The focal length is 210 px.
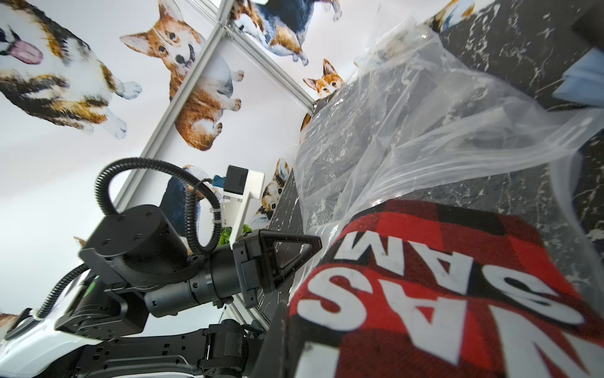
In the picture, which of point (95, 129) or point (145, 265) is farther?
point (95, 129)

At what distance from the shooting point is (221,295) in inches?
9.60

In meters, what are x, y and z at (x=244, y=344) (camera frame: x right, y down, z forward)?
(-0.097, 0.284, 0.422)

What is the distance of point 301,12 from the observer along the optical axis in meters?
0.60

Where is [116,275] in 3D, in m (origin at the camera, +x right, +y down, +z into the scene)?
(-0.168, 0.075, 0.201)

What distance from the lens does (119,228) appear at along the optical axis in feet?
0.62

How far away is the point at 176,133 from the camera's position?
65.7cm

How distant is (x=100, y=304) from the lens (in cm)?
22.2

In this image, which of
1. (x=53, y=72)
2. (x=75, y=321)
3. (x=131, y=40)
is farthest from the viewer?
(x=131, y=40)

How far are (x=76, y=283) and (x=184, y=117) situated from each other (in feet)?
1.72

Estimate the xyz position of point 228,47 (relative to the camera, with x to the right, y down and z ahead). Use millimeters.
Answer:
(-227, -473, 741)

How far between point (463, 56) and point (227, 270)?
1.770 feet

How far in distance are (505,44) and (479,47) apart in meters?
0.04

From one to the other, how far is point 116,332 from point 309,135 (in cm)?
67.1

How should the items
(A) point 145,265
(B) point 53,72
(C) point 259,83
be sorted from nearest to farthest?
(A) point 145,265 → (B) point 53,72 → (C) point 259,83

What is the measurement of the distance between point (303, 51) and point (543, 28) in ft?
1.86

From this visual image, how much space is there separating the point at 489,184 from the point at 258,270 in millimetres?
320

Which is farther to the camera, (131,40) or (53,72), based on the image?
(131,40)

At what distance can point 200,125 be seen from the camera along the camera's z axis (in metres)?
0.69

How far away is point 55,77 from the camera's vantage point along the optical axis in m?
0.52

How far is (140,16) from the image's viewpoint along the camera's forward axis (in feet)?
2.00

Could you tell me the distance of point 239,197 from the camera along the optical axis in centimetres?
25.8

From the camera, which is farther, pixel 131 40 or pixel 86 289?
pixel 131 40
